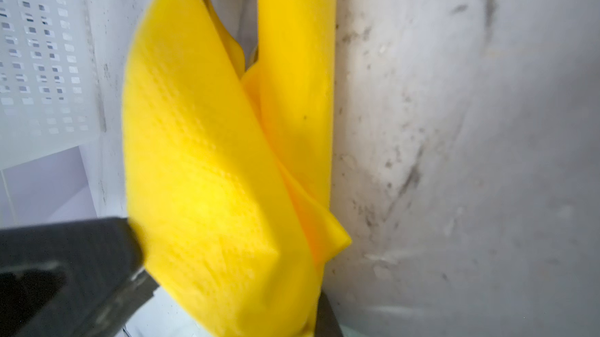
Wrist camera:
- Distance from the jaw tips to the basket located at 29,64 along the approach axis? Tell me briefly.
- Looks like 7.6 inches.
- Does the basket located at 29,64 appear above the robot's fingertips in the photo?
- Yes.
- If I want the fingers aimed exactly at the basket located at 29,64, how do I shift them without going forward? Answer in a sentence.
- Shift it 10.6 inches left and 3.0 inches up.
